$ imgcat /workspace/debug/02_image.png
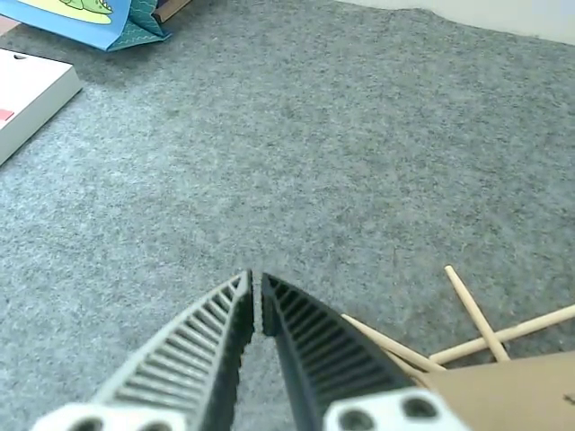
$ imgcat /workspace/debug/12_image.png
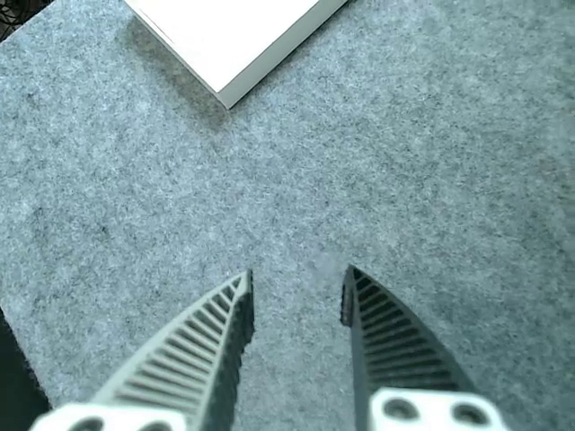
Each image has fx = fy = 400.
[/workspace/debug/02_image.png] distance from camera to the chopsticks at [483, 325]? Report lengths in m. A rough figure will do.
0.21 m
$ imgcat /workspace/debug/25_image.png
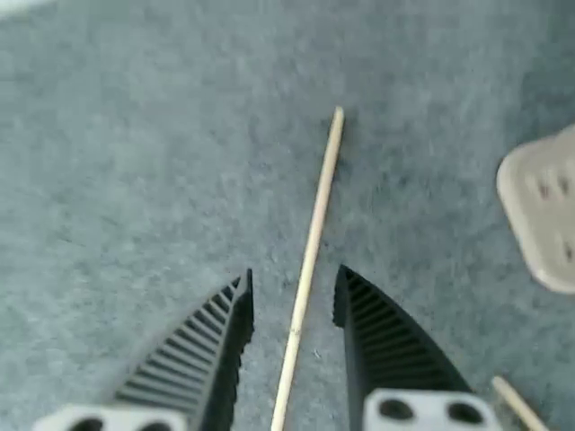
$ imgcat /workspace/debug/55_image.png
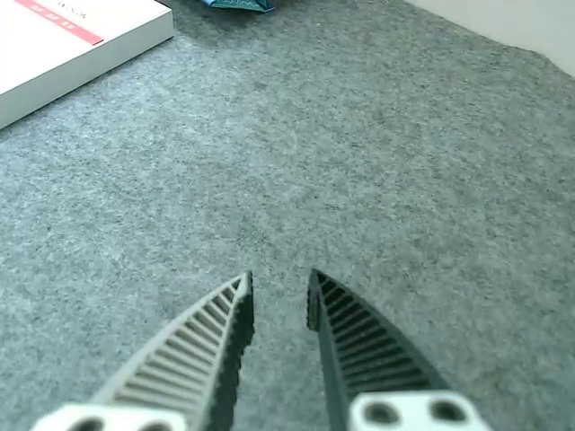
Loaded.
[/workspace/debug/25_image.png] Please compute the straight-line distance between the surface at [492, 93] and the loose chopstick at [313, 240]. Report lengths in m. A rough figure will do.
0.12 m
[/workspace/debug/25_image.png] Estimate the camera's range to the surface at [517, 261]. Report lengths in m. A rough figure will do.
0.19 m
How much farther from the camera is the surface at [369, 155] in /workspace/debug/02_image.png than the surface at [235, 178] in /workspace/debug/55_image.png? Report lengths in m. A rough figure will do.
0.05 m
